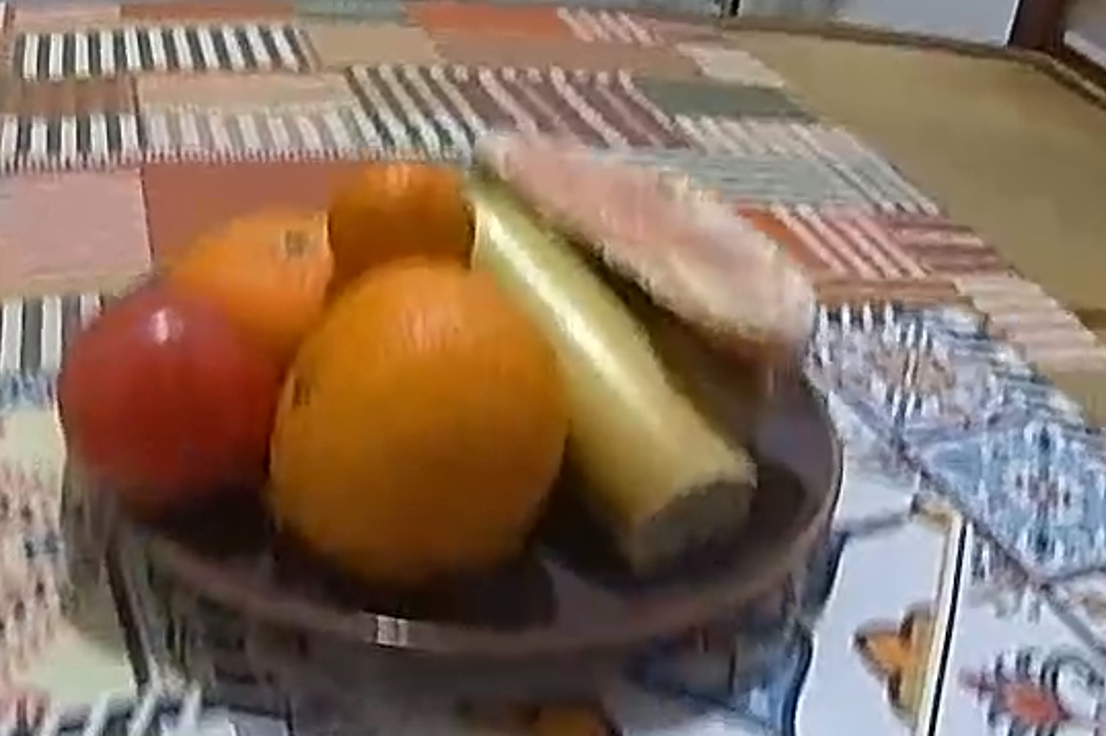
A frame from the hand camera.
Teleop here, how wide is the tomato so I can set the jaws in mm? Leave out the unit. 49
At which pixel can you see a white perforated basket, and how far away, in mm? White perforated basket not found.
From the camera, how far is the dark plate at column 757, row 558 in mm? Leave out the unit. 279
